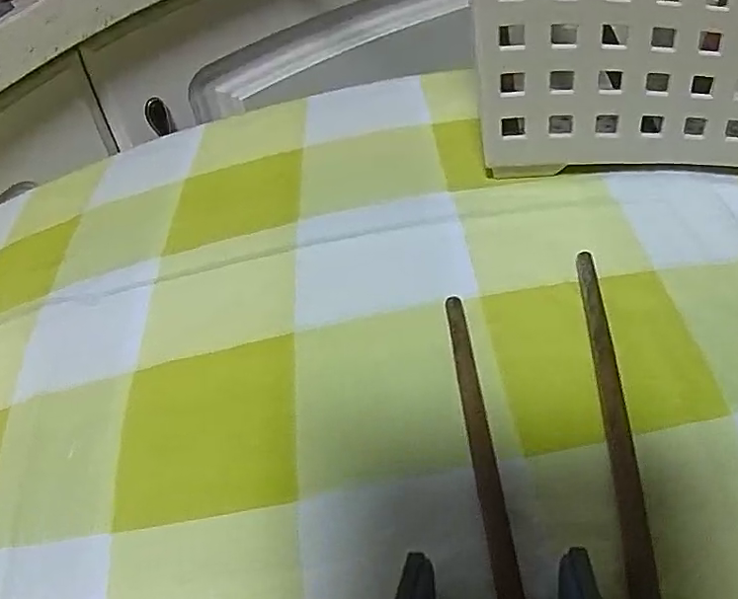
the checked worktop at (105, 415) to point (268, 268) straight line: 74 mm.
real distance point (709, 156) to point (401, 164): 121 mm.
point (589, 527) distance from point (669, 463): 27 mm.
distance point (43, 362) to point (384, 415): 137 mm.
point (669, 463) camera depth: 130 mm.
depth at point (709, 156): 203 mm.
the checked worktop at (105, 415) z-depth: 180 mm.
